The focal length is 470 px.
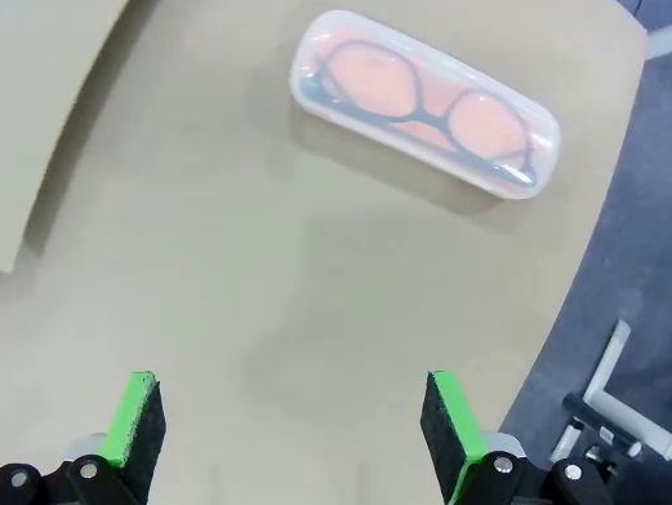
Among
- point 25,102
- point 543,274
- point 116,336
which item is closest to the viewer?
point 25,102

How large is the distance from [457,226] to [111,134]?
219 mm

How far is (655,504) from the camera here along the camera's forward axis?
136.4 centimetres

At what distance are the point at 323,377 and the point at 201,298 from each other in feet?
0.29

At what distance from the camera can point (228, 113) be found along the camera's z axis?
25.9 cm

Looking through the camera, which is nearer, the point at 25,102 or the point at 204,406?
the point at 25,102

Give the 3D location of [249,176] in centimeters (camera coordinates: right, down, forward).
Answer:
(-5.0, -4.4, 26.4)

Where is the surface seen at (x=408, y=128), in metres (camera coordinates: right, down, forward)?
(0.040, -0.069, 0.250)

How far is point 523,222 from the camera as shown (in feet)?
0.94

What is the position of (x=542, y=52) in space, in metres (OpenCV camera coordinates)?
(0.142, -0.138, 0.279)

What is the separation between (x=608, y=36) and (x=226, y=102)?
283 millimetres

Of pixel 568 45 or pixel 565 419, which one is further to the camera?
pixel 565 419

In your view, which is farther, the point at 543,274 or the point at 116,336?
the point at 543,274

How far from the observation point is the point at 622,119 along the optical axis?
0.956 ft

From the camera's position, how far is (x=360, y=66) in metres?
0.24

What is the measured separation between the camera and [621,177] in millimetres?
1242

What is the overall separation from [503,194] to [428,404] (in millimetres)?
163

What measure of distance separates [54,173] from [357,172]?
18.8cm

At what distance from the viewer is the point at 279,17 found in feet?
0.84

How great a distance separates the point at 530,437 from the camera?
128.9cm

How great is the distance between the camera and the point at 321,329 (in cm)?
27.8

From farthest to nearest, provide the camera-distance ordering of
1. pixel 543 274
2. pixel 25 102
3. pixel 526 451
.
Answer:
1. pixel 526 451
2. pixel 543 274
3. pixel 25 102

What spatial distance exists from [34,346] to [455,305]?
0.908ft
